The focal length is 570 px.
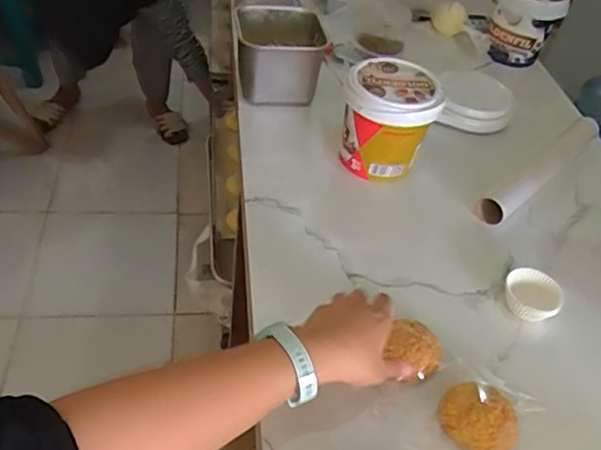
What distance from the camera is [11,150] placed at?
2.056 m

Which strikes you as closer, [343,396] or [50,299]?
[343,396]

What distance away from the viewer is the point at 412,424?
538 mm

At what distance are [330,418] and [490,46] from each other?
83.4 centimetres

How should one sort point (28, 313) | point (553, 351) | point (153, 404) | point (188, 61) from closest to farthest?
point (153, 404)
point (553, 351)
point (28, 313)
point (188, 61)

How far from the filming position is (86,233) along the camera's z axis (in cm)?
182.0

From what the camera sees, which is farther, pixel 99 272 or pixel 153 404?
pixel 99 272

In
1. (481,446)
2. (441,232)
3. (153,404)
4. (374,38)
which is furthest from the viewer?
(374,38)

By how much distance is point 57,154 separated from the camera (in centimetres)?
207.6

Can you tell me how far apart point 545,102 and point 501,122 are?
0.218 m

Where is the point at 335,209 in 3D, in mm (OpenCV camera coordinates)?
(46, -21, 766)

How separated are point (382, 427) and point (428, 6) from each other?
0.977 meters

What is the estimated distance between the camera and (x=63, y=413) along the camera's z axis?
361 mm

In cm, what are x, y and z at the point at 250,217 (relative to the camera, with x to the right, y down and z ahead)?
(-6.4, -1.0, 73.0)

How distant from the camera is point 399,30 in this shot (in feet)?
3.720

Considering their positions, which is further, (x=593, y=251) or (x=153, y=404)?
(x=593, y=251)

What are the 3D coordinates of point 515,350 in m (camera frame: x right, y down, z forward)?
(0.241, 0.140, 0.637)

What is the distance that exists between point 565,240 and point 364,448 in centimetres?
42.3

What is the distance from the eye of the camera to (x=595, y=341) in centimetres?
65.5

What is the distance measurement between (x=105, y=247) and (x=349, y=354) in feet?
4.848

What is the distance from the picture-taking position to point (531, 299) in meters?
0.648

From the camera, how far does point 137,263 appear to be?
1735mm

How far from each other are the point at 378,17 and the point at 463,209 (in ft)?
1.823
